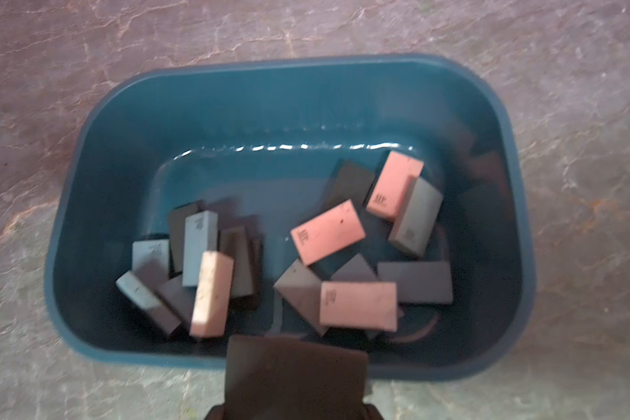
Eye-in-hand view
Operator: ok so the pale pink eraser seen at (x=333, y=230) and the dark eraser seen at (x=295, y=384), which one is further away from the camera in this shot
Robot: pale pink eraser
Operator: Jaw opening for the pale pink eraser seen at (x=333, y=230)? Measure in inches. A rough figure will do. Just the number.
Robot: 1
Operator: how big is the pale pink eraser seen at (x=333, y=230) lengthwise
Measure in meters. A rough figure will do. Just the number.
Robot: 0.04
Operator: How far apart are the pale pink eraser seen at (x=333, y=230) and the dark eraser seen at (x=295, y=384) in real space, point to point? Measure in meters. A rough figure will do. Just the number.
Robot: 0.12
